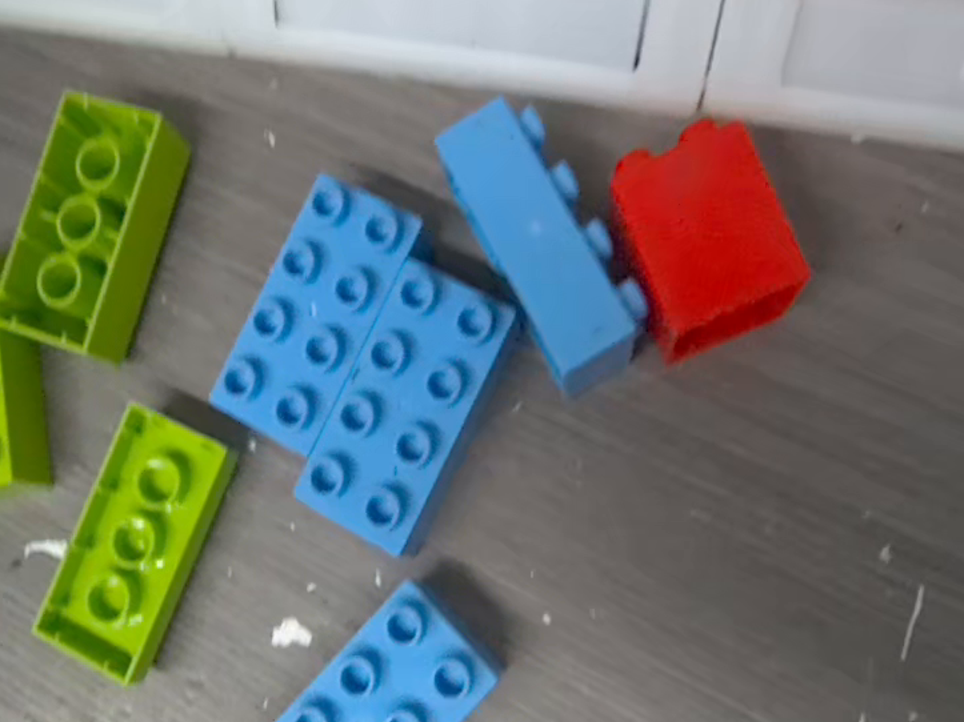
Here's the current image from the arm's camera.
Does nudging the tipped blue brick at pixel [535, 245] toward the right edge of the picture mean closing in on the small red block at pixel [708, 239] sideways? Yes
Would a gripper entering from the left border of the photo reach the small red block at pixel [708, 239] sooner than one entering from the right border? No
